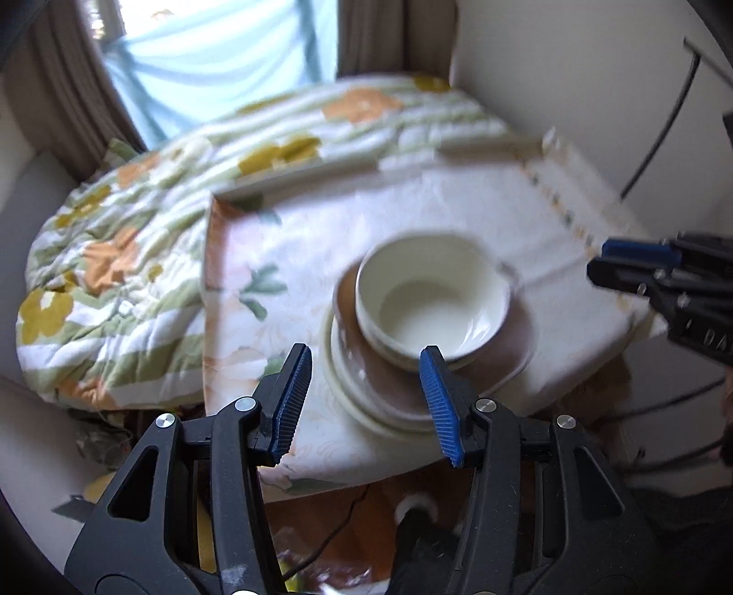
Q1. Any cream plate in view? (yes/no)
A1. Yes

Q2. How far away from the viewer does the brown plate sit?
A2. 18 centimetres

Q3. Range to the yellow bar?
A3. I don't see any yellow bar in this image.

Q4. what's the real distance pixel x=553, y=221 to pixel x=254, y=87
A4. 136 centimetres

